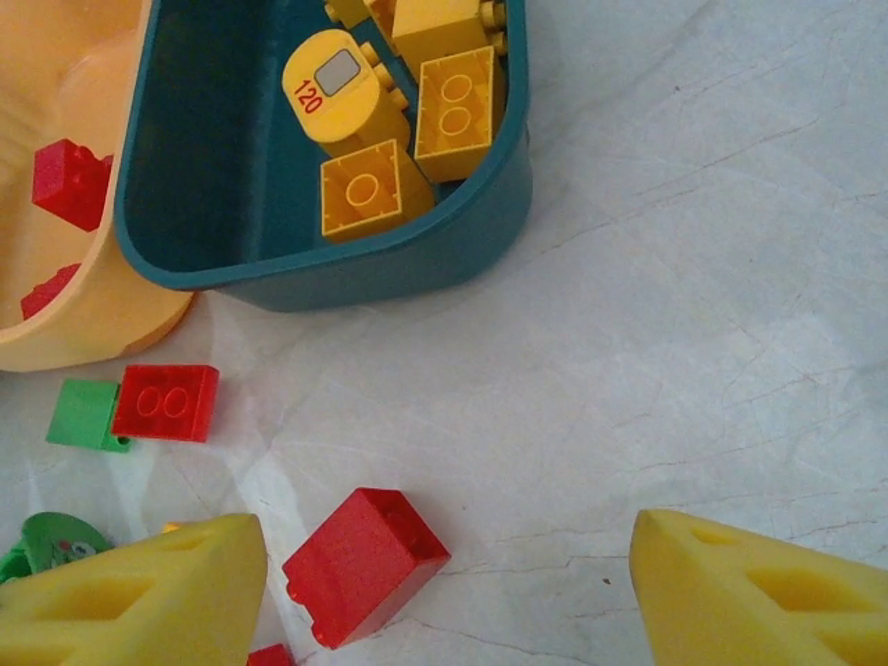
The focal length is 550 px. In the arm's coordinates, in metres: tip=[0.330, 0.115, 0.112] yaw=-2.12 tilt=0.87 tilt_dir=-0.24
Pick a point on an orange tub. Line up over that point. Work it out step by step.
Orange tub: pixel (97, 328)
Spot straight below the gripper: (549, 537)
Error right in the image ≈ -0.178 m
Error up in the image ≈ 0.086 m
Image right, in the arm's axes = (cos(yaw), sin(yaw)) = (cos(-2.12), sin(-2.12)) = (-0.522, -0.853)
Image up, in the arm's axes = (-sin(yaw), cos(yaw)) = (0.853, -0.522)
Move = error right · image right + error up · image up = -0.178 · (-0.522, -0.853) + 0.086 · (0.853, -0.522) = (0.166, 0.107) m
Target = tip + move = (0.330, 0.115) + (0.166, 0.107) = (0.496, 0.222) m
Length of the move = √(0.166² + 0.107²) = 0.197 m
Lined up before moving (within 0.02 m)? 0.197 ≥ 0.02, so no
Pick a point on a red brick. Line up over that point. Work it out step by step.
Red brick: pixel (364, 564)
Spot straight below the gripper: (549, 537)
Error right in the image ≈ -0.052 m
Error up in the image ≈ -0.007 m
Image right, in the arm's axes = (cos(yaw), sin(yaw)) = (cos(-2.12), sin(-2.12)) = (-0.522, -0.853)
Image up, in the arm's axes = (-sin(yaw), cos(yaw)) = (0.853, -0.522)
Move = error right · image right + error up · image up = -0.052 · (-0.522, -0.853) + (-0.007) · (0.853, -0.522) = (0.021, 0.048) m
Target = tip + move = (0.330, 0.115) + (0.021, 0.048) = (0.351, 0.163) m
Length of the move = √(0.021² + 0.048²) = 0.052 m
Lined up before moving (within 0.02 m)? 0.052 ≥ 0.02, so no
